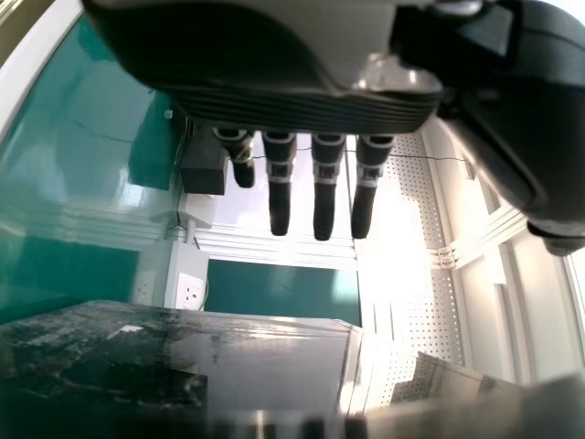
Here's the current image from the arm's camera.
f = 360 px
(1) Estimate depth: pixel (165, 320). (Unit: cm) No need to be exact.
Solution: 26
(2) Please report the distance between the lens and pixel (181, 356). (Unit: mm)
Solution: 166
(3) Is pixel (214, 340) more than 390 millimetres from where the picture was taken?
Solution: No
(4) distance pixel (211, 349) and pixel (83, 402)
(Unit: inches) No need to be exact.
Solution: 4
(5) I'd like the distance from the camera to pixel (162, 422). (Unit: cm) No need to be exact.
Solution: 9
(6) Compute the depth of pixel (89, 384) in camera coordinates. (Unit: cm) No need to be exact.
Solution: 11
